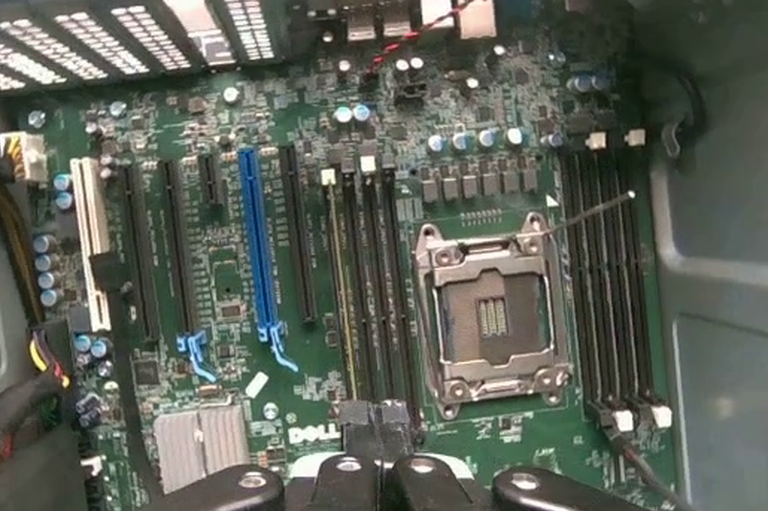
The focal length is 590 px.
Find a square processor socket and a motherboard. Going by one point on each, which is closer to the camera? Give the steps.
Square processor socket: pixel (492, 289), depth ~ 30.8 cm
Motherboard: pixel (336, 228), depth ~ 27.7 cm
Compare the depths: 27.7 < 30.8
Answer: motherboard
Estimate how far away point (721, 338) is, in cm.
27.3
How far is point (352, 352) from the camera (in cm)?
30.8
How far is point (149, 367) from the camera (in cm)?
30.7
